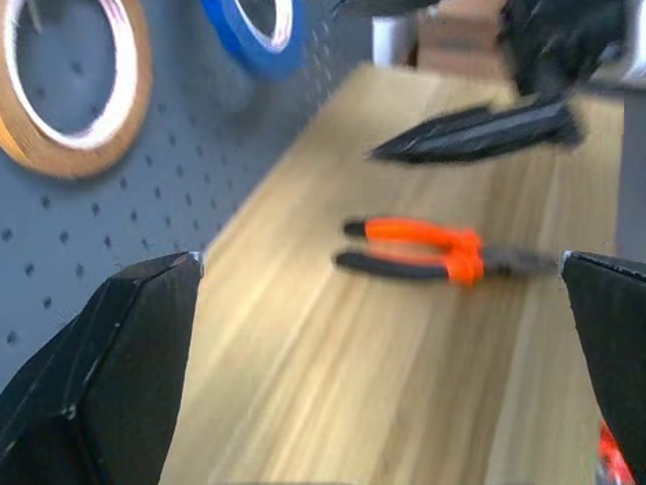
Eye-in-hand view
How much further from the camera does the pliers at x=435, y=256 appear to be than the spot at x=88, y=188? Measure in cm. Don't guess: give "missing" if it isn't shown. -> 12cm.
